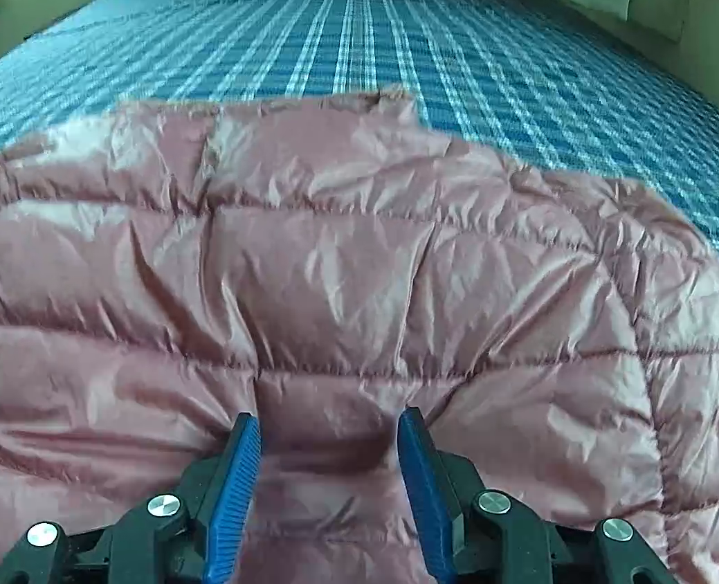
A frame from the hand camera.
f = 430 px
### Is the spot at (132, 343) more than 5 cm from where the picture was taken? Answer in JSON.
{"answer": true}

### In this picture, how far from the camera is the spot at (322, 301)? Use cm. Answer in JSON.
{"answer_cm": 13.6}

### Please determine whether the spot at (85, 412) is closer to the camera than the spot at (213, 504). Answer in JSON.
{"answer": false}

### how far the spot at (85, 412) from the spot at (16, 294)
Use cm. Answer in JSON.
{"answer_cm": 6.1}

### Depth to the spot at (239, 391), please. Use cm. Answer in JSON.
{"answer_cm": 12.5}

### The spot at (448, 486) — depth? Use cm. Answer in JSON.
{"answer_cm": 8.1}

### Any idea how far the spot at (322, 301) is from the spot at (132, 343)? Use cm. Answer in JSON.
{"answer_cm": 6.7}

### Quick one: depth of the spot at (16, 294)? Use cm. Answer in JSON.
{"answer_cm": 12.5}

